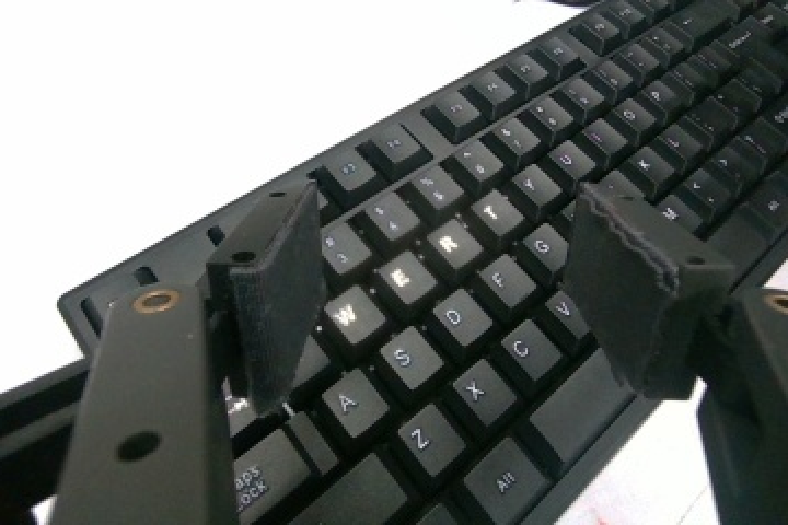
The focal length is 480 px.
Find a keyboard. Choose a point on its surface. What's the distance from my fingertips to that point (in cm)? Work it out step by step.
Where the fingertips would meet: pixel (435, 241), depth ≈ 10.8 cm
Keyboard: pixel (456, 416), depth ≈ 12.6 cm
Forward = object depth - fingertip depth = 12.6 - 10.8 = 1.8 cm
Right of the fingertips ≈ 0.7 cm
Down from the fingertips ≈ 4.6 cm
Distance = √(forward² + right² + down²) = √(1.8² + 0.7² + 4.6²) = 5.0 cm
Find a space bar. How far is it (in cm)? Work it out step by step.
Position in the image: (570, 421)
Edges: (555, 392), (597, 433)
Span in pixels = √((597 - 555)² + (433 - 392)²) = 59 px
Actual span ≈ 1.5 cm
Distance = focal length × actual span / span in pixels = 480 × 1.5 / 59 = 12.2 cm
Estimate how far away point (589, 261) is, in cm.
9.9
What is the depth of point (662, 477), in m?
0.140
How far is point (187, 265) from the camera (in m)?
0.136
